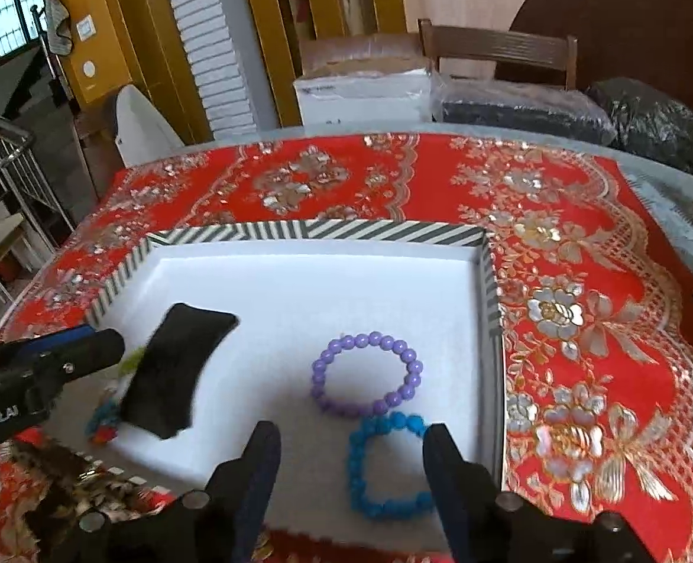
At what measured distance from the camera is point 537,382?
20.3 cm

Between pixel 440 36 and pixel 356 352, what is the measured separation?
2.691ft

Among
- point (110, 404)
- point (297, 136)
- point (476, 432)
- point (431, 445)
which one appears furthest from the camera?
point (297, 136)

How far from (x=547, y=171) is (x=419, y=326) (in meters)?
0.31

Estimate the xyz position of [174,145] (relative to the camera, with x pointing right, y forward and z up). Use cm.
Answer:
(-58.1, 108.4, 48.7)

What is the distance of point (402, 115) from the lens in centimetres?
61.4

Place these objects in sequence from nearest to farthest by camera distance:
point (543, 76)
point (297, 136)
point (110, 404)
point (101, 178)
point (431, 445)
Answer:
point (431, 445) → point (110, 404) → point (297, 136) → point (543, 76) → point (101, 178)

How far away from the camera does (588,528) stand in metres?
0.06

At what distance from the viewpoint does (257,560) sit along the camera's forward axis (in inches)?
5.82

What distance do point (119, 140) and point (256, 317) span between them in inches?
45.66

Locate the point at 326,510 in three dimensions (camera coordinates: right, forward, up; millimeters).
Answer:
(-11, 165, -121)

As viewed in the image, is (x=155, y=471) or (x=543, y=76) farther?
(x=543, y=76)

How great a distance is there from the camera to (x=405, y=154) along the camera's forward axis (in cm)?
45.8

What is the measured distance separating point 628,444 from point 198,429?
28.2 cm

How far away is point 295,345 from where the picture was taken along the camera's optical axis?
250mm

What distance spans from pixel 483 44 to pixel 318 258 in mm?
763

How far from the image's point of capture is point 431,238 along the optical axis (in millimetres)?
282

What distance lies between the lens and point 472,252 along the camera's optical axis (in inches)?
11.02

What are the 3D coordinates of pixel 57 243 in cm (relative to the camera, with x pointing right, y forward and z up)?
(-191.6, 185.2, 34.6)

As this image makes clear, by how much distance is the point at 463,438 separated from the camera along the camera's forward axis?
0.603 ft

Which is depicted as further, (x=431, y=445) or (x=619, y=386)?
(x=619, y=386)

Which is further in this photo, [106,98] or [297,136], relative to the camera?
[106,98]

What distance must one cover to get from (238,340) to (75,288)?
11.70 inches
